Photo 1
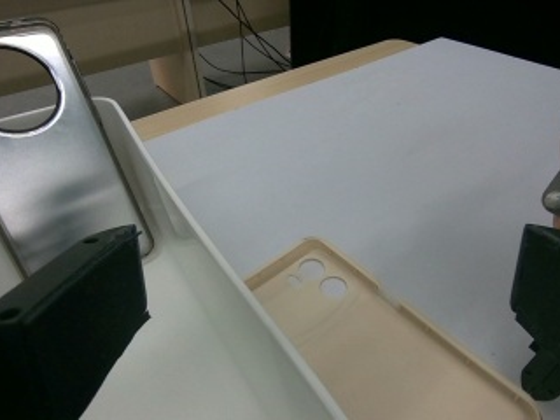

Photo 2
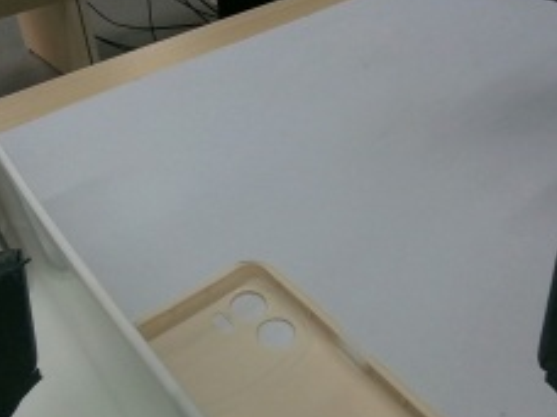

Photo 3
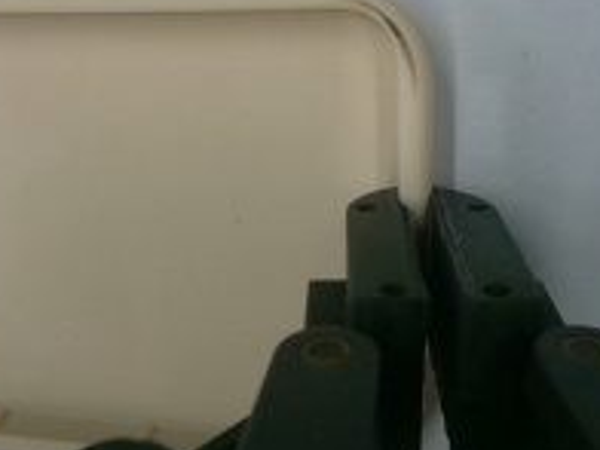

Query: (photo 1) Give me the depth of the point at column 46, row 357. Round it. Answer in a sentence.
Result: The estimated depth of the point at column 46, row 357 from the camera is 0.06m.
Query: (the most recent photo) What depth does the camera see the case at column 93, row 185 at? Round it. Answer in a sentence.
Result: Looking through the camera, the case at column 93, row 185 is about 0.11m away.
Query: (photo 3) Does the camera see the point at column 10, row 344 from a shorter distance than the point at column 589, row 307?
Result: No.
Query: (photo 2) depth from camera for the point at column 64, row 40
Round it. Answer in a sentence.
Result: The distance between the lens and the point at column 64, row 40 is 1.77m.
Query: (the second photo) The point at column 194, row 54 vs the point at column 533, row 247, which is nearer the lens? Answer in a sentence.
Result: Between the point at column 194, row 54 and the point at column 533, row 247, the one more in the foreground is the point at column 533, row 247.
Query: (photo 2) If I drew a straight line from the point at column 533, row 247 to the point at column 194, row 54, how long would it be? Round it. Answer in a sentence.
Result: The 3D distance between the point at column 533, row 247 and the point at column 194, row 54 comes to 0.36m.
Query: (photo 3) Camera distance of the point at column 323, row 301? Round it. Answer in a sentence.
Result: In camera coordinates, the point at column 323, row 301 has a depth of 0.09m.
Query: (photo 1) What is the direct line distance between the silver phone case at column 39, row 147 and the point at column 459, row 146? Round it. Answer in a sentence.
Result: The distance separating the silver phone case at column 39, row 147 and the point at column 459, row 146 is roughly 0.36m.
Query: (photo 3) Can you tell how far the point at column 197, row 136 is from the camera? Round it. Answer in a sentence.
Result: The estimated depth of the point at column 197, row 136 from the camera is 0.10m.
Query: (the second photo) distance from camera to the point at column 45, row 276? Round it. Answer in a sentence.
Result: As far as I can tell, the point at column 45, row 276 is 0.26m from the camera.
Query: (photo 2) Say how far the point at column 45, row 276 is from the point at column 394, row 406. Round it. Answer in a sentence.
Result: The distance of the point at column 45, row 276 from the point at column 394, row 406 is about 0.18m.
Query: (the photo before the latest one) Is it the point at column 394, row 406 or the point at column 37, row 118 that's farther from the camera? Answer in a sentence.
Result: For the point at column 394, row 406 versus the point at column 37, row 118, the deeper object is the point at column 37, row 118.
